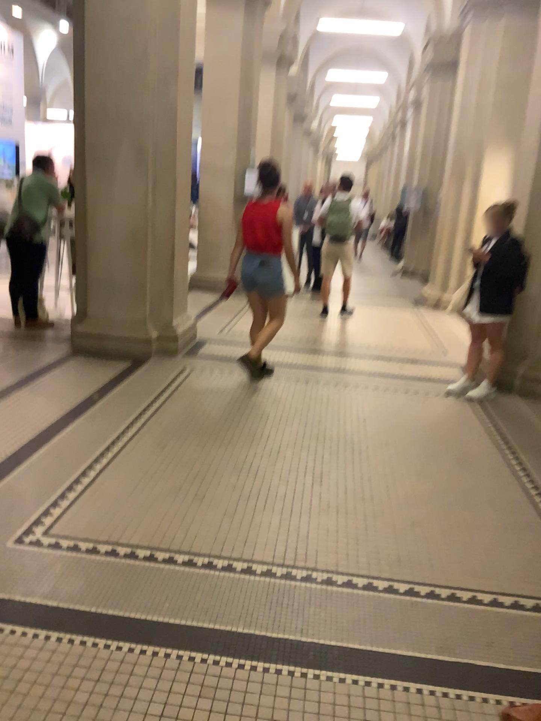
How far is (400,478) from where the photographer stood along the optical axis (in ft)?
10.8

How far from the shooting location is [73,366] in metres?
4.81

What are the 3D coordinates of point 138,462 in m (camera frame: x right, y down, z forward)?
(-0.72, 0.60, 3.29)

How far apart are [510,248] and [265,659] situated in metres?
3.55

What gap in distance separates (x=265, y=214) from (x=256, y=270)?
0.42 metres

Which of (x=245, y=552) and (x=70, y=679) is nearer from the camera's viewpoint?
(x=70, y=679)

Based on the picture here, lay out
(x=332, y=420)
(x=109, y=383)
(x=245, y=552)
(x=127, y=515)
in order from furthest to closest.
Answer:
(x=109, y=383)
(x=332, y=420)
(x=127, y=515)
(x=245, y=552)

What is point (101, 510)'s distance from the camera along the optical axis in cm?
276

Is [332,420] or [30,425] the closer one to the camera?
[30,425]

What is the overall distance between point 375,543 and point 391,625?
0.51m

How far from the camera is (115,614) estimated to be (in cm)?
211

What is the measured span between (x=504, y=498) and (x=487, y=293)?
192 centimetres

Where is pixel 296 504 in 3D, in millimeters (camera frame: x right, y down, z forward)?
(130, 744, 2959)

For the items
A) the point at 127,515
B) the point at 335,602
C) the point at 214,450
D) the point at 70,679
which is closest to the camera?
the point at 70,679

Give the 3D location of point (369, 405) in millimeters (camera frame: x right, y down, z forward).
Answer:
(743, 395, 4492)

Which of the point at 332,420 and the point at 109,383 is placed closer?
the point at 332,420

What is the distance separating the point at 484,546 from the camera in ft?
8.88

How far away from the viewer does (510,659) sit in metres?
2.05

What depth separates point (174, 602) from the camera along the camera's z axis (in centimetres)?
218

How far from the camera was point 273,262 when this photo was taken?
4605mm

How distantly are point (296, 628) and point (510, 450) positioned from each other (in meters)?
2.17

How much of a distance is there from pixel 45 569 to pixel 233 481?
109 centimetres

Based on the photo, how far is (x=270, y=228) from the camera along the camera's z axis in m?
4.53
